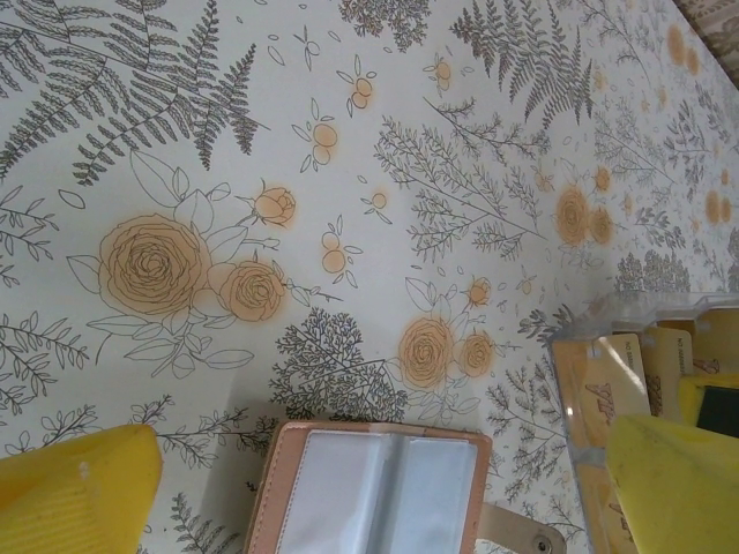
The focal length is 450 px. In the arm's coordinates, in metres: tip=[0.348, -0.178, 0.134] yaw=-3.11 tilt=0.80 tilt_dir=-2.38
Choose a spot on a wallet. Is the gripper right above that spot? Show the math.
Wallet: at (348, 487)
Where the gripper would land: (212, 373)
Error right in the image ≈ 0.066 m
Error up in the image ≈ -0.063 m
Image right, in the arm's axes = (cos(yaw), sin(yaw)) = (cos(-3.11), sin(-3.11)) = (-1.000, -0.032)
Image up, in the arm's axes = (-sin(yaw), cos(yaw)) = (0.032, -1.000)
Move = error right · image right + error up · image up = 0.066 · (-1.000, -0.032) + (-0.063) · (0.032, -1.000) = (-0.068, 0.061) m
Goal = tip + move = (0.348, -0.178) + (-0.068, 0.061) = (0.280, -0.117) m
Length of the move = √((-0.068)² + 0.061²) = 0.091 m
Lined up (within 0.02 m)? 0.091 ≥ 0.02, so no
